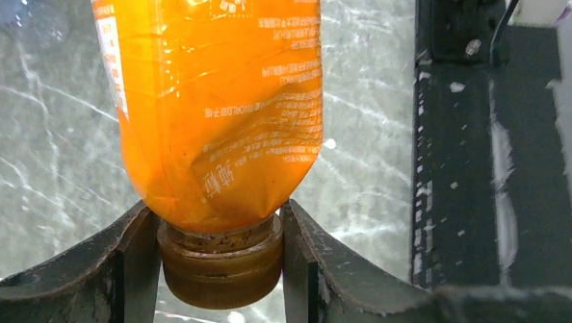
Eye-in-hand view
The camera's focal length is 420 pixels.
**Question:** Taking 60 mm as the threshold, is the spot at (290, 215) beyond it from the camera? Yes or no?
**Answer:** Yes.

**Question:** If I'm looking through this camera, how far away is the spot at (250, 86)? Answer in a sentence.
**Answer:** The depth of the spot at (250, 86) is 96 mm.

**Question:** What distance separates the spot at (476, 136) from the spot at (242, 218)? Answer in a sentence.
**Answer:** Going straight from the spot at (476, 136) to the spot at (242, 218) covers 326 mm.

**Question:** Give me the depth of the spot at (242, 218). Answer in a sentence.
**Answer:** The spot at (242, 218) appears at a camera distance of 110 mm.

**Question:** So how far away from us is the spot at (28, 307) in this picture? Answer in a sentence.
**Answer:** From the lens, the spot at (28, 307) is about 50 mm away.

**Question:** How distant is the spot at (361, 24) from the spot at (28, 307)? Answer in a sentence.
**Answer:** The distance of the spot at (28, 307) from the spot at (361, 24) is about 452 mm.

